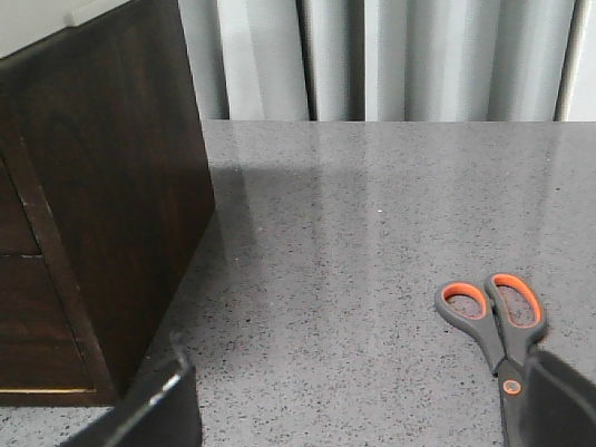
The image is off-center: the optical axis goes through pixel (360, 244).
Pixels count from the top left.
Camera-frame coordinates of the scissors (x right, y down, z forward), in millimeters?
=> (99, 66, 374)
